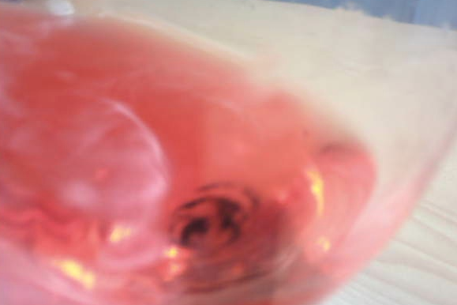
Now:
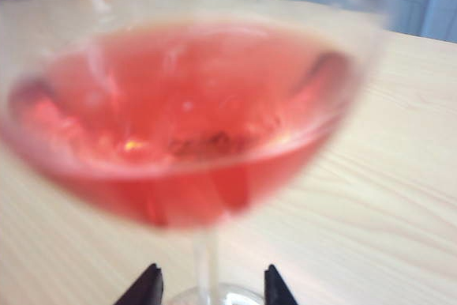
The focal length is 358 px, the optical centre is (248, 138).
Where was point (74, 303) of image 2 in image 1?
out of view
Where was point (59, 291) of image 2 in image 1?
out of view
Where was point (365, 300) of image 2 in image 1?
out of view
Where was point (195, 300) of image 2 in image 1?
out of view
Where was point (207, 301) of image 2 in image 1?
out of view
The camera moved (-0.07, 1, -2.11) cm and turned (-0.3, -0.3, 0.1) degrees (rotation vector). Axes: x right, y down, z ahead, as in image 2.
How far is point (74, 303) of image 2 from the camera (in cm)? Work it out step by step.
Same point in image 1: out of view, so can't triangulate
Estimated depth ≈ 17.3 cm
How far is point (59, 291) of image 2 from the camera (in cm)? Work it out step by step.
Same point in image 1: out of view, so can't triangulate
Estimated depth ≈ 17.9 cm
